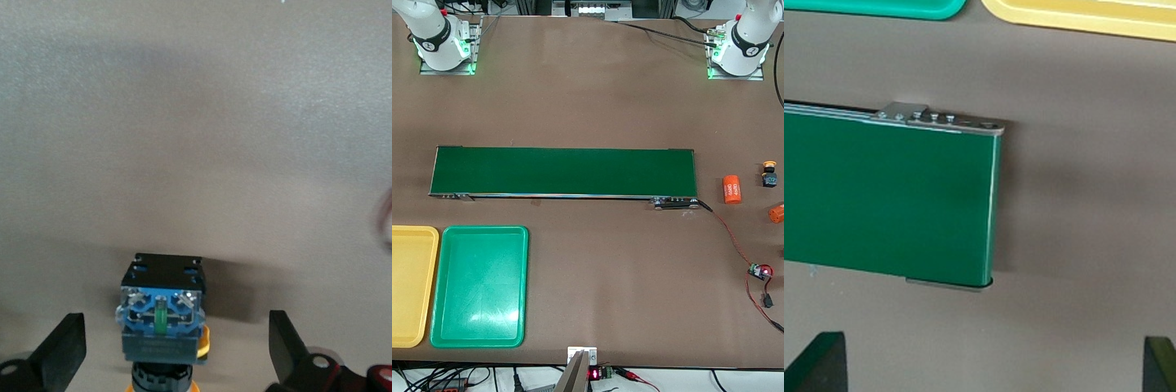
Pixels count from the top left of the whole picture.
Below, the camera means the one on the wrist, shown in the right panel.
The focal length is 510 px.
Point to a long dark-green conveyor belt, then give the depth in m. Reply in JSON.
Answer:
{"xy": [794, 189], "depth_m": 0.481}

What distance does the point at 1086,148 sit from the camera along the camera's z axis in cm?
48.2

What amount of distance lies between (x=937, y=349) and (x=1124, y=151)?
1.062ft

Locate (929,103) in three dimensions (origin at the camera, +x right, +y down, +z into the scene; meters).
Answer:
(-0.048, -0.090, 0.498)

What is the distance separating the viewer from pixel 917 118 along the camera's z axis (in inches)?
17.50

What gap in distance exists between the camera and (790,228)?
0.498 meters

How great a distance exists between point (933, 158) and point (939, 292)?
0.648ft

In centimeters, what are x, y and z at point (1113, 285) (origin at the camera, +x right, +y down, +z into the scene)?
(14.3, 9.6, 53.5)

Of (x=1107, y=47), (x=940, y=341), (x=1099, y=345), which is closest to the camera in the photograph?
(x=1107, y=47)

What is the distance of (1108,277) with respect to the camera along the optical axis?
53.3 centimetres

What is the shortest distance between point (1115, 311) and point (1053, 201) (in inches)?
5.72

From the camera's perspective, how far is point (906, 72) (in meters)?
0.491

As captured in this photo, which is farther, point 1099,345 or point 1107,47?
point 1099,345

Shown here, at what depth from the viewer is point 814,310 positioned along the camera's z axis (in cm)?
62.7

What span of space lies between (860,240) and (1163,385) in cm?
39.8

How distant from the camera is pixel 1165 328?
0.543 meters

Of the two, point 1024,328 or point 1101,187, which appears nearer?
point 1101,187

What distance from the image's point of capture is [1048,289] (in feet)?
1.814
